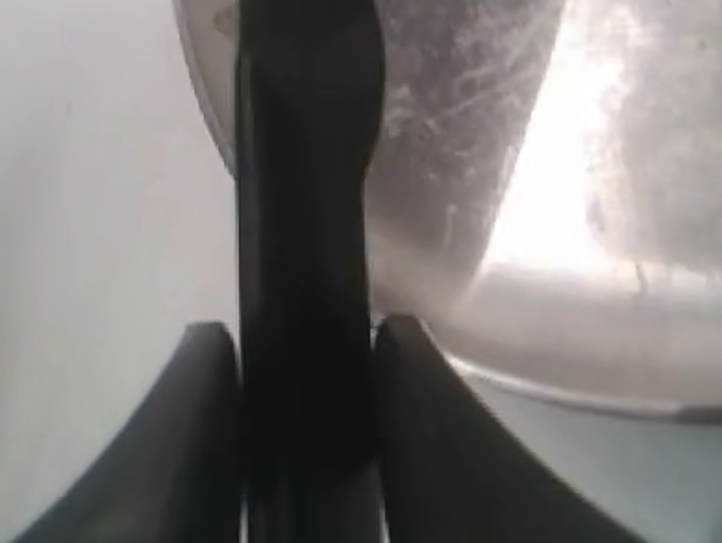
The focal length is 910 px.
- nearer item, pixel column 250, row 303 vs pixel column 713, row 160: pixel column 250, row 303
- pixel column 484, row 206 / pixel column 595, row 101 distance: 1.3 inches
- pixel column 369, row 128 z-depth: 4.3 inches
- camera distance difference pixel column 45, row 271 vs pixel column 595, row 101: 5.2 inches
- pixel column 211, row 49 camera distance: 9.7 inches
- estimated 3D distance, pixel column 250, row 303 to pixel column 369, row 128: 1.0 inches
- depth at pixel column 484, row 206: 8.1 inches
- distance between pixel column 211, row 49 and pixel column 45, row 271: 4.8 inches
